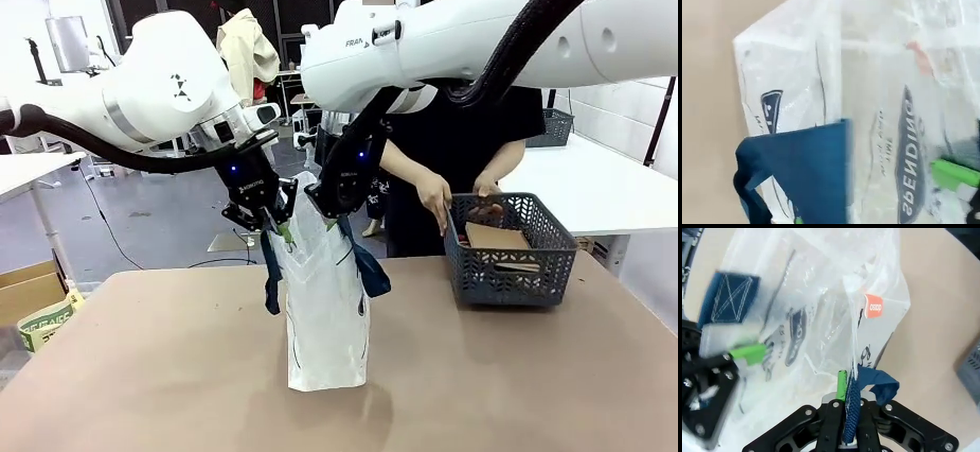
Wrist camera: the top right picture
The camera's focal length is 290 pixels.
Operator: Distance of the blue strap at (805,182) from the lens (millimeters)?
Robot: around 114 mm
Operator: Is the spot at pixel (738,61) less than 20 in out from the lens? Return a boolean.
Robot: true
